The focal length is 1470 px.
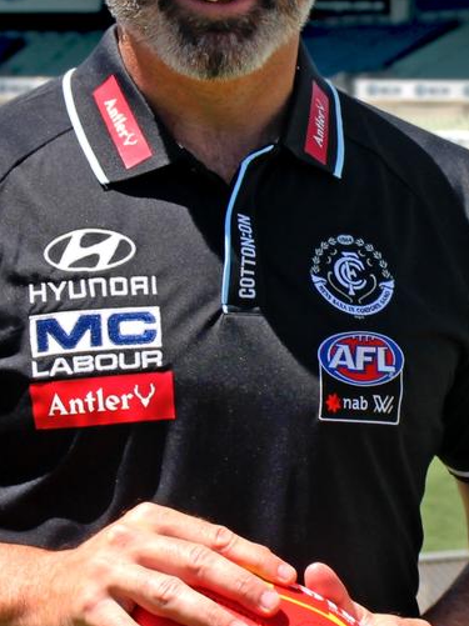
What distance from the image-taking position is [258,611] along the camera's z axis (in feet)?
5.42

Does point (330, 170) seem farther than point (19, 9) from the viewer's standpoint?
No

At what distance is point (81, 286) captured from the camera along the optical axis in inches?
72.9

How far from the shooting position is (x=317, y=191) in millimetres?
1974

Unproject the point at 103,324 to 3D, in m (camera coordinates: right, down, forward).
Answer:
(-0.17, 0.01, 1.84)

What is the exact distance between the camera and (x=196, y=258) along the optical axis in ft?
6.15

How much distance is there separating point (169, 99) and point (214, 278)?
0.94 ft

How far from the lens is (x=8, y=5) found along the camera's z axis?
167 ft

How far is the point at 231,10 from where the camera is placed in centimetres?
188

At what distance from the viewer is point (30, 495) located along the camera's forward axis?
1.84 meters

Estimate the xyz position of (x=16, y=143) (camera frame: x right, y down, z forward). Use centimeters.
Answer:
(-29, -22, 193)

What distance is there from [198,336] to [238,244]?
5.4 inches

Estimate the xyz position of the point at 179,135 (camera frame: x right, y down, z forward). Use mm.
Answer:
(-75, -241, 1980)

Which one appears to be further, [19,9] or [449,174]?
[19,9]

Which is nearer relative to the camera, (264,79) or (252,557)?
(252,557)

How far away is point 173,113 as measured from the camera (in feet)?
6.55

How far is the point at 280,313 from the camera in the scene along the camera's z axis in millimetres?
1883

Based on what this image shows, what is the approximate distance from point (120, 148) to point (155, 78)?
0.43 feet

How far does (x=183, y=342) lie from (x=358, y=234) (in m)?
0.30

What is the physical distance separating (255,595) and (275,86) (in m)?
0.74

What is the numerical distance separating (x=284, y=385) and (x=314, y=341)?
0.08 metres

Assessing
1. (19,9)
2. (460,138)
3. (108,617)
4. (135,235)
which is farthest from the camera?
(19,9)

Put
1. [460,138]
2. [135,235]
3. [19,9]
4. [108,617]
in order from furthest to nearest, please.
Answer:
1. [19,9]
2. [460,138]
3. [135,235]
4. [108,617]
